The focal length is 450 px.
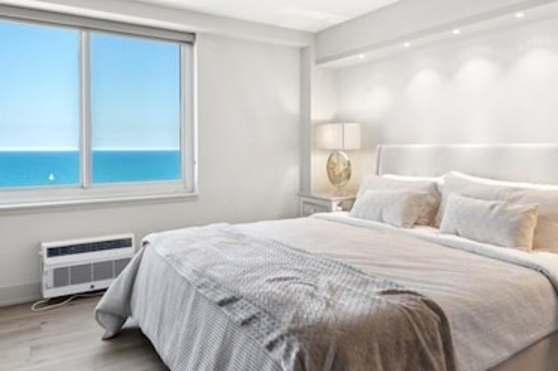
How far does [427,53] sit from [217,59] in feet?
6.59

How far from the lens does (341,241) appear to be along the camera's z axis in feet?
9.28

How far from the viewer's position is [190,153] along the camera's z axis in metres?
4.50

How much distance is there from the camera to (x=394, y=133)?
430cm

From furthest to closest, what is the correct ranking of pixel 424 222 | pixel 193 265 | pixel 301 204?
pixel 301 204 > pixel 424 222 > pixel 193 265

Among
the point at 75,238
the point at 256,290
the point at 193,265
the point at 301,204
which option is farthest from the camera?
the point at 301,204

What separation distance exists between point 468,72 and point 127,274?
2.97 metres

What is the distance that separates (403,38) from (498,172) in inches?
53.9

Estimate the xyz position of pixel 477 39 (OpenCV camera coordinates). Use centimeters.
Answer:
(161, -118, 345)

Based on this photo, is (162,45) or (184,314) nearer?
(184,314)

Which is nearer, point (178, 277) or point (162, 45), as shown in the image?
point (178, 277)

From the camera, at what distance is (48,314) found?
3533 mm

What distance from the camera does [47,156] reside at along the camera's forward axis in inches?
157

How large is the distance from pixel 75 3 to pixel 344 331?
3.35 m

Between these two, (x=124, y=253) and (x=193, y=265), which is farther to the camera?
(x=124, y=253)

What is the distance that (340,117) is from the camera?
5001 mm

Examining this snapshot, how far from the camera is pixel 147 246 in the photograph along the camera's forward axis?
297 centimetres

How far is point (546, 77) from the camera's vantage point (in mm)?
3029

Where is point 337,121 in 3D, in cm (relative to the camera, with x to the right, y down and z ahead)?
(67, -73, 502)

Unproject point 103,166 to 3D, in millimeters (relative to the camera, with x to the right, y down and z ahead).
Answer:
(-1559, -183, 4180)

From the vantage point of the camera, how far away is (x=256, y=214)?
189 inches

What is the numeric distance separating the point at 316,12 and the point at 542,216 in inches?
103

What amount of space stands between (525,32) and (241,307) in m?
2.84
